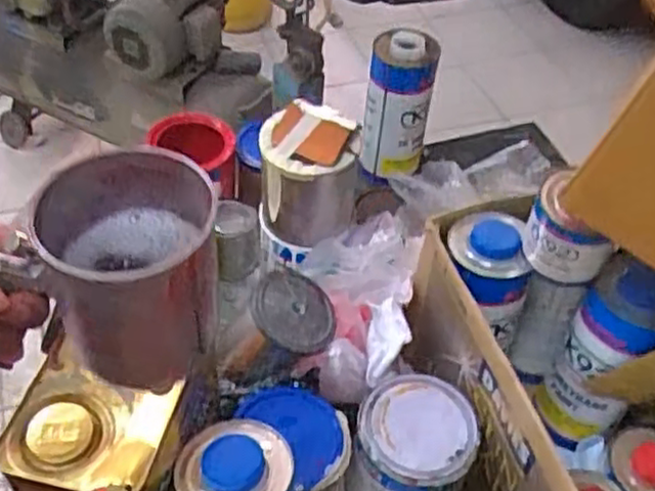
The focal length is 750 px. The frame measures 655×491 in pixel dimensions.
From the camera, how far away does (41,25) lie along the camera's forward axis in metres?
1.787

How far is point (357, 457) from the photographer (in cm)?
64.7

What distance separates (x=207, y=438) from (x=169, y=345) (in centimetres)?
23.5

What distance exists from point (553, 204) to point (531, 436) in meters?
0.184

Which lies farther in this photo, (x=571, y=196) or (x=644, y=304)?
(x=644, y=304)

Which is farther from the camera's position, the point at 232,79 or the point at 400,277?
the point at 232,79

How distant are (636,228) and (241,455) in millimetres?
348

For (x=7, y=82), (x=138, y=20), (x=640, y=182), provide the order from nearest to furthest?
(x=640, y=182), (x=138, y=20), (x=7, y=82)

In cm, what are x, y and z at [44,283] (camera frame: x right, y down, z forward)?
(-15.0, 2.0, 39.2)

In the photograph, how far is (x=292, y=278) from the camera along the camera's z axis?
28.03 inches

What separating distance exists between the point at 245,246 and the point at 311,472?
0.335 metres

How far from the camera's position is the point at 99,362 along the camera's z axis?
1.117 feet

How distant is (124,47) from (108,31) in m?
0.048

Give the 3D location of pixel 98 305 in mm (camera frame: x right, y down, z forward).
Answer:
(-94, 24, 303)

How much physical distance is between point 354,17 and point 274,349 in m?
0.612

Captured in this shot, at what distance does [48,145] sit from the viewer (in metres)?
2.297

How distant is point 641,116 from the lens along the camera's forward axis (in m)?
0.513

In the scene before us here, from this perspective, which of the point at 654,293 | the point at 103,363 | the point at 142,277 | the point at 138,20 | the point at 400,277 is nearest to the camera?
the point at 142,277

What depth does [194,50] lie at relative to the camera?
1.676 metres

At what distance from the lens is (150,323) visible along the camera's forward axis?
311 millimetres

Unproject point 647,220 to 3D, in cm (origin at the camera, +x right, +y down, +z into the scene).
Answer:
(24.6, -1.9, 58.4)

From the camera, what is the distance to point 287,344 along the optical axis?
66.9 centimetres

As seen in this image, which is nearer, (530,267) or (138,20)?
(530,267)
